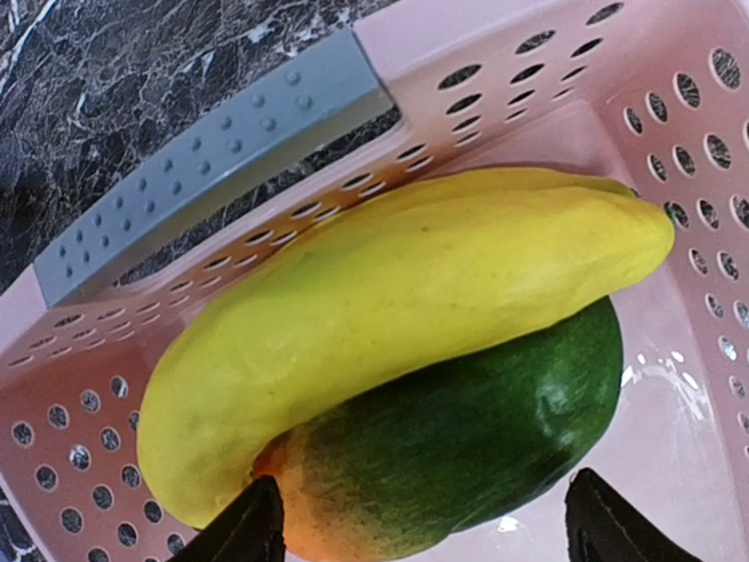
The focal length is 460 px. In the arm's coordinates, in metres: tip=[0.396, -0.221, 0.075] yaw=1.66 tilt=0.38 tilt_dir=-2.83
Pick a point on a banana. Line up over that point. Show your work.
Banana: pixel (455, 266)
Spot straight below the gripper: (427, 491)
Offset right in the image ≈ 0.007 m
Offset up in the image ≈ 0.053 m
Image right, in the arm's axes = (cos(yaw), sin(yaw)) = (cos(1.66), sin(1.66)) = (-0.089, 0.996)
Image up, in the arm's axes = (-sin(yaw), cos(yaw)) = (-0.996, -0.089)
Move = offset right × image right + offset up × image up = 0.007 × (-0.089, 0.996) + 0.053 × (-0.996, -0.089) = (-0.053, 0.002) m
Target = tip + move = (0.396, -0.221) + (-0.053, 0.002) = (0.343, -0.219) m
Length of the move = √((-0.053)² + 0.002²) = 0.053 m
Lined up before moving (within 0.02 m)? 0.053 ≥ 0.02, so no
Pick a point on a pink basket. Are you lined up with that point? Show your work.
Pink basket: pixel (624, 56)
Spot straight below the gripper: (427, 491)
Offset right in the image ≈ 0.048 m
Offset up in the image ≈ 0.099 m
Image right, in the arm's axes = (cos(yaw), sin(yaw)) = (cos(1.66), sin(1.66)) = (-0.089, 0.996)
Image up, in the arm's axes = (-sin(yaw), cos(yaw)) = (-0.996, -0.089)
Move = offset right × image right + offset up × image up = 0.048 × (-0.089, 0.996) + 0.099 × (-0.996, -0.089) = (-0.103, 0.039) m
Target = tip + move = (0.396, -0.221) + (-0.103, 0.039) = (0.293, -0.182) m
Length of the move = √((-0.103)² + 0.039²) = 0.110 m
Lined up (within 0.02 m)? 0.110 ≥ 0.02, so no
